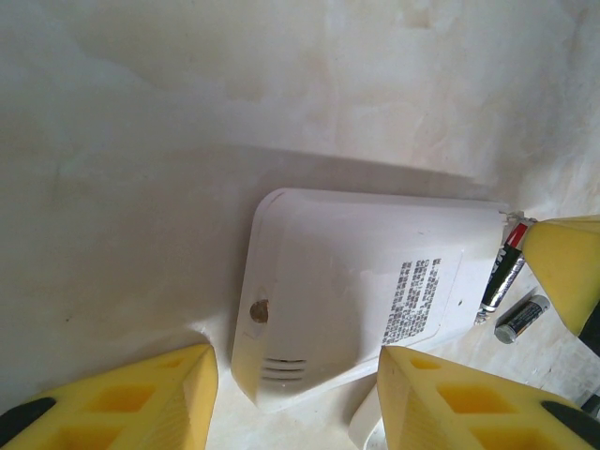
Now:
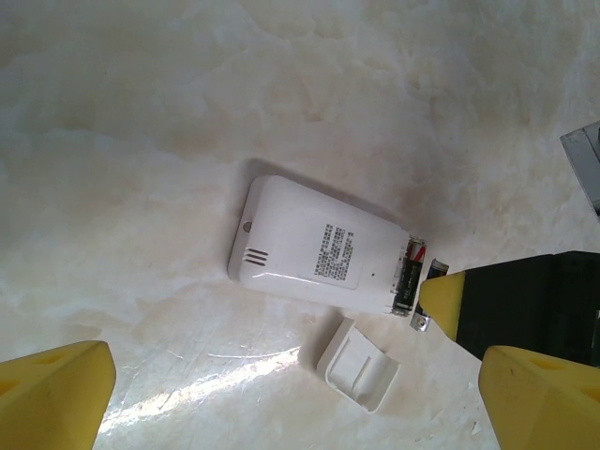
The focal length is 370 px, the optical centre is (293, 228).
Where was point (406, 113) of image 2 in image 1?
[543, 35]
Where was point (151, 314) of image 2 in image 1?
hidden
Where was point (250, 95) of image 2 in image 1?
out of view
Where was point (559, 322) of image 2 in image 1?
out of view
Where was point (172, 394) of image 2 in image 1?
out of view
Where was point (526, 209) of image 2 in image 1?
out of view
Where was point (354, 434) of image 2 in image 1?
out of view
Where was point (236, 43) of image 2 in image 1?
out of view
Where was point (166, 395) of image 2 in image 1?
out of view
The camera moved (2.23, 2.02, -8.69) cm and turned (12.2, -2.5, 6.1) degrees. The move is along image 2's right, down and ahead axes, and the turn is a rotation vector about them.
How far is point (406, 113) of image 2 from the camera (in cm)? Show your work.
Match in image 1: (543, 35)
Lens distortion: small
Without the rotation = (543, 35) rotated by (-12.2, 2.5, -6.1) degrees = (527, 99)
Parallax in x = 527 - 406 = 121 px
Pixels from centre = 527 - 293 = 234 px
Depth = (focal length * move right - pixels from centre * move ahead) / parallax = (370 * 2.23 - 234 * (-8.69)) / 121 = (825.1 - (-2033.46)) / 121 = 2858.56 / 121 = 23.6 cm
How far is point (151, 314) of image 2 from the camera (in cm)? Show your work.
Match in image 1: hidden, so can't triangulate
Depth by eye ~ 15.4 cm
